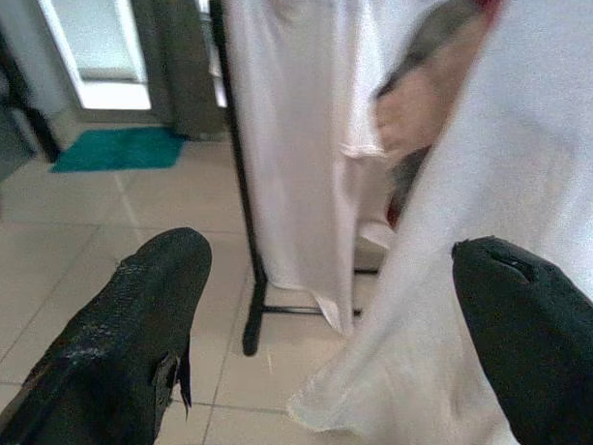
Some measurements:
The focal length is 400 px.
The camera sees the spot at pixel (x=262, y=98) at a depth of 753 millimetres.
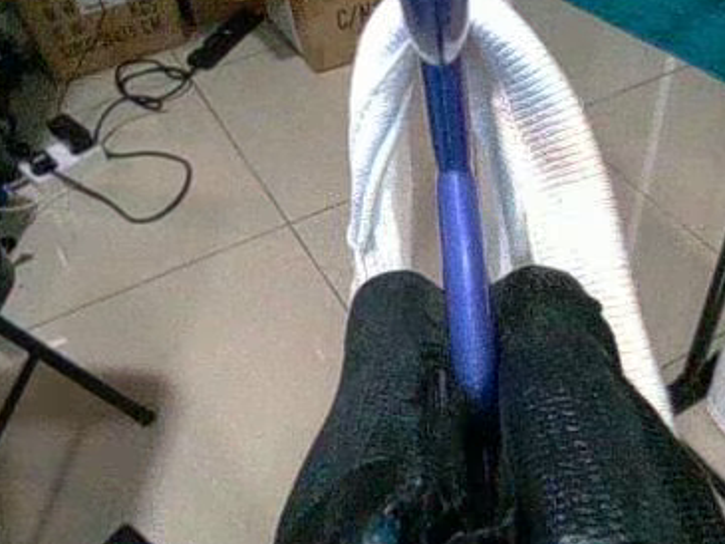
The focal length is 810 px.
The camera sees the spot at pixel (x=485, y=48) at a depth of 107 millimetres.
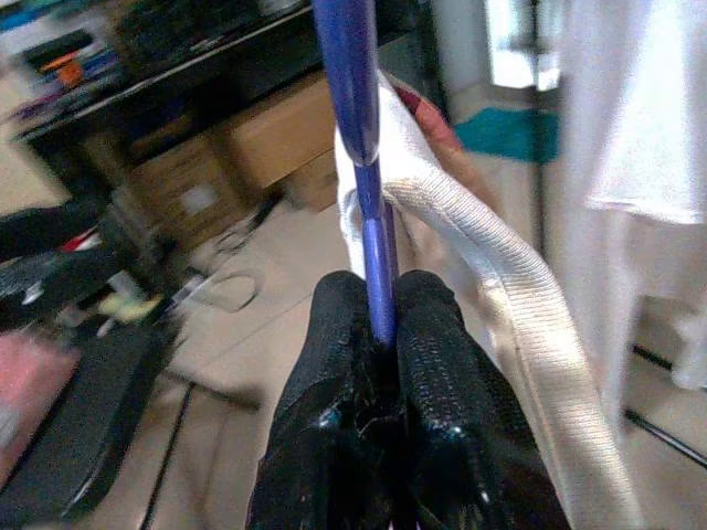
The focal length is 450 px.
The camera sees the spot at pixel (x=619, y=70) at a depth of 434 millimetres.
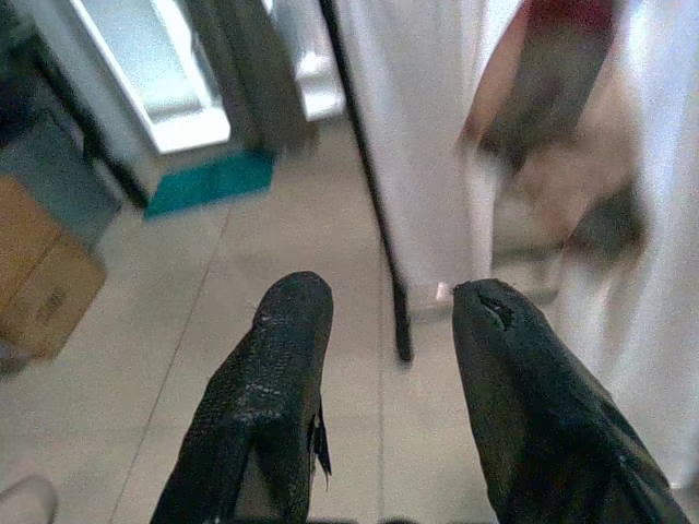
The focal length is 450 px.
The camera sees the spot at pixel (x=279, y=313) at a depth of 78 millimetres.
